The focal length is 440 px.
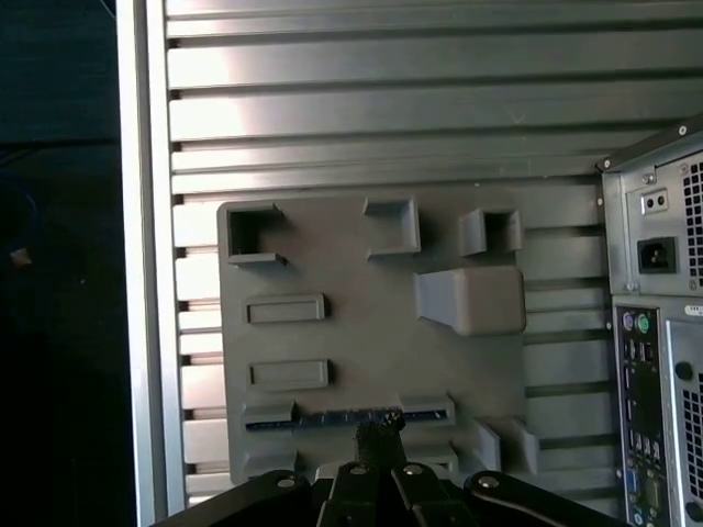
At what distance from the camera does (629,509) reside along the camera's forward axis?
0.307m

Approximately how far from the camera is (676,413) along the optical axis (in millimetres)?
261

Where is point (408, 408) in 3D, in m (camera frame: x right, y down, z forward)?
(0.039, 0.093, 0.290)

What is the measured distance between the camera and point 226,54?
1.071ft

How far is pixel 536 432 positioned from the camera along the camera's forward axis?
32.2 centimetres

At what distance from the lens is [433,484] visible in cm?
10.7

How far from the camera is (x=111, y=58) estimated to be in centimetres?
116.1

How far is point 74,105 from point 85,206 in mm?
278

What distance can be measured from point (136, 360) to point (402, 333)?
0.639ft

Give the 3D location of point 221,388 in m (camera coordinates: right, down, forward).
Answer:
(-0.094, 0.087, 0.317)

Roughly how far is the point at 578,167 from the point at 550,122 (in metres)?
0.040

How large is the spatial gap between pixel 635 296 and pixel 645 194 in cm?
7.1

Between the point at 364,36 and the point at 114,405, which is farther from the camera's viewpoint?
the point at 114,405

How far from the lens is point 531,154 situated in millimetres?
329

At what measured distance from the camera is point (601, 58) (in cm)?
33.3

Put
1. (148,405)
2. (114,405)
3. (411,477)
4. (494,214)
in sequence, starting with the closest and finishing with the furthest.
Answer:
(411,477), (494,214), (148,405), (114,405)

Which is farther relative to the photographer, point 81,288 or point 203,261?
point 81,288
